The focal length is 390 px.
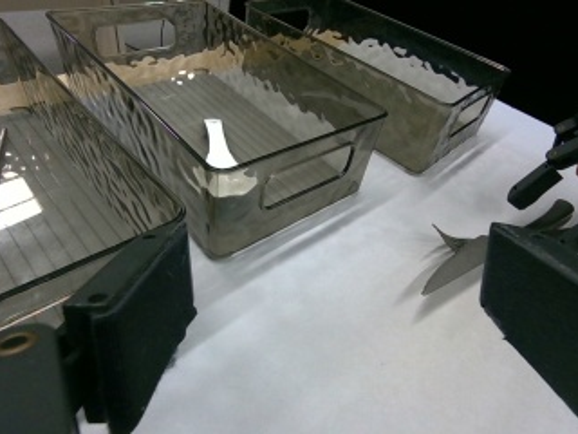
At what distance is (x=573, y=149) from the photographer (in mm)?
282

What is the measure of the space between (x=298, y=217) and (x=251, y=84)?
0.182 metres

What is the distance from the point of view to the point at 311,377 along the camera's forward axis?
0.216 metres

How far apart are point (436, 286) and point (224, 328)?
0.137 metres

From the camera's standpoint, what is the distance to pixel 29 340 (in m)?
0.062

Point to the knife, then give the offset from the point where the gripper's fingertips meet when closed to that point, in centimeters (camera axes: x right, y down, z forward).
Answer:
(457,264), offset (10.5, 2.7, 16.0)

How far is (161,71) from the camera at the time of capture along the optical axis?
42.9 centimetres

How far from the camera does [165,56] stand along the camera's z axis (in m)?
0.424

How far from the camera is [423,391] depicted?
0.218m

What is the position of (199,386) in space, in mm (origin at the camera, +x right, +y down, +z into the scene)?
(-46, 87, 204)

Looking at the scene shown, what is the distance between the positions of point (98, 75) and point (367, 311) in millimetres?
255

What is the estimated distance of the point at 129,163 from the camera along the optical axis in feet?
0.704

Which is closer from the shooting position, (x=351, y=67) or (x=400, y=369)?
(x=400, y=369)

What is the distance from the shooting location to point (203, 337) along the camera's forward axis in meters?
0.224

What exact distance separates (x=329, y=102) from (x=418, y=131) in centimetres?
8.6

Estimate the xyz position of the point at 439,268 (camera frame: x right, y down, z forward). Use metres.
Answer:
(0.105, 0.036, 0.267)

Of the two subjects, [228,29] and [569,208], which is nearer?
[569,208]

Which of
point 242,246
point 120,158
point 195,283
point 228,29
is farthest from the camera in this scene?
point 228,29
